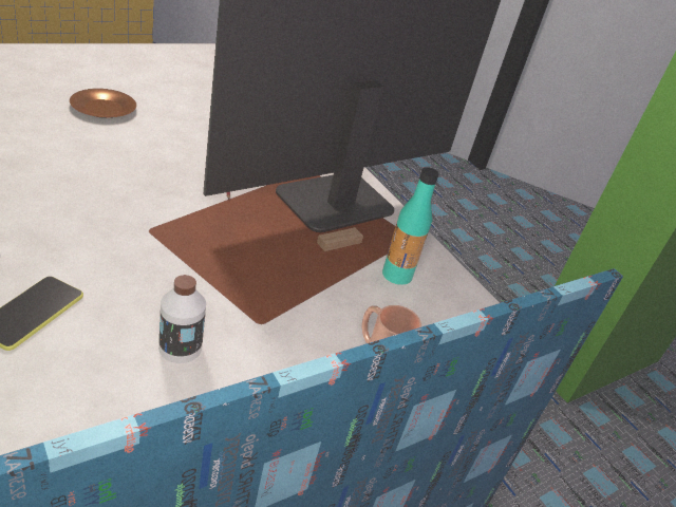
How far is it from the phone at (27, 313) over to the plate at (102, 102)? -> 0.70 m
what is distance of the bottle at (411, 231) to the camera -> 1.15 m
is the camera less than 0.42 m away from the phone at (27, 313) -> No
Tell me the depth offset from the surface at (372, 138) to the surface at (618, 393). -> 0.98 m
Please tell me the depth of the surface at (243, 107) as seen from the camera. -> 1.11 m
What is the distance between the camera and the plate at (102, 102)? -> 1.53 m
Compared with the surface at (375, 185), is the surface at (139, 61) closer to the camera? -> No
